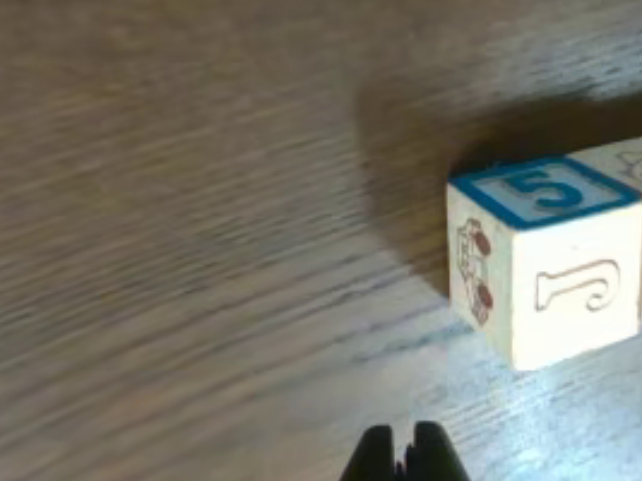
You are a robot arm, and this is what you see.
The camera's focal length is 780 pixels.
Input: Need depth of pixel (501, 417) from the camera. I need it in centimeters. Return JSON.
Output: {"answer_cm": 19.6}
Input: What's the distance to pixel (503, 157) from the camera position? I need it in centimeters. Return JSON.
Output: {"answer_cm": 16.9}
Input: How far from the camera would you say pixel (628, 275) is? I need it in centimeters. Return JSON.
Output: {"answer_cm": 15.1}
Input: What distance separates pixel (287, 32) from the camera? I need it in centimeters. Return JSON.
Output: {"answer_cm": 14.4}
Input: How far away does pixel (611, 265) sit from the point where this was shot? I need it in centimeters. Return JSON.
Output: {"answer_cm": 14.9}
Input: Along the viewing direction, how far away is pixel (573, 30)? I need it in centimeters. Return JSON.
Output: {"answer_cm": 16.2}
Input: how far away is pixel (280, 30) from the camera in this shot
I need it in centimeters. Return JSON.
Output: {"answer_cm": 14.3}
